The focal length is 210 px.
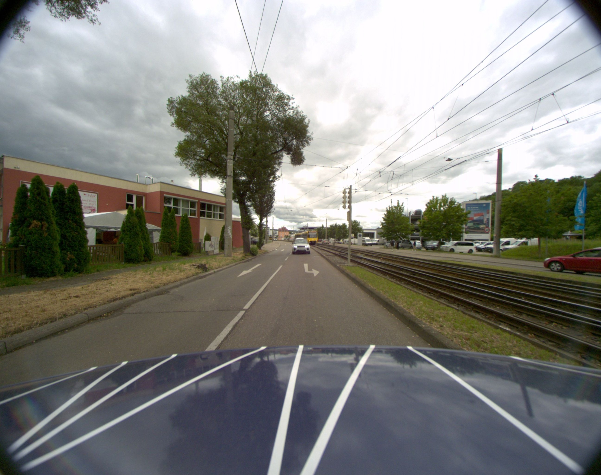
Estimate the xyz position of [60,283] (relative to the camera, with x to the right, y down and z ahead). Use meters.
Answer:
(-8.51, 1.55, 7.45)

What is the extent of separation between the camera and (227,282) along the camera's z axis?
28.2 ft

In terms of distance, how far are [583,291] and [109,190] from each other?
101ft

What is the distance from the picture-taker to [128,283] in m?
6.97

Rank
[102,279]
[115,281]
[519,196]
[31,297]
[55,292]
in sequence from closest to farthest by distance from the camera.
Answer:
[31,297] → [55,292] → [115,281] → [102,279] → [519,196]

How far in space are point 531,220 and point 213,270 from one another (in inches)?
1169

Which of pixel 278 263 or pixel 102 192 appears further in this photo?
pixel 102 192

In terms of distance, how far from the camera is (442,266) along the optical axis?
1323cm

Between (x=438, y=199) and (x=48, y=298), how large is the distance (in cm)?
3770

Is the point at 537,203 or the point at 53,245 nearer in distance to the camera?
the point at 53,245

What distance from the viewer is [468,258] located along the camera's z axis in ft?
70.3

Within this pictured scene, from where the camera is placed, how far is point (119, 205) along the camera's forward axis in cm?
2022

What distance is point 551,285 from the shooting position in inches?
315

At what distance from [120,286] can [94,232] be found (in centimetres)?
914

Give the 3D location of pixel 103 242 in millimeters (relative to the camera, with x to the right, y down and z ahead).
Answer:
(-16825, 227, 17885)

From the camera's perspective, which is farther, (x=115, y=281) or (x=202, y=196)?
(x=202, y=196)

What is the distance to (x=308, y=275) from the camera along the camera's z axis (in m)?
10.1

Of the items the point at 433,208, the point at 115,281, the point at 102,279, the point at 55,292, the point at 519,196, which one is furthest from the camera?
the point at 433,208

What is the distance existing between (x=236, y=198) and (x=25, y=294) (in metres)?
13.5

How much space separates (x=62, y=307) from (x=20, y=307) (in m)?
0.83

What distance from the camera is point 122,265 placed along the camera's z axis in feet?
34.9

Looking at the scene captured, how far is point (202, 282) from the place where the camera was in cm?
852

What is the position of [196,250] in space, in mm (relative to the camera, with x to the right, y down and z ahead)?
(-9004, 922, 18139)
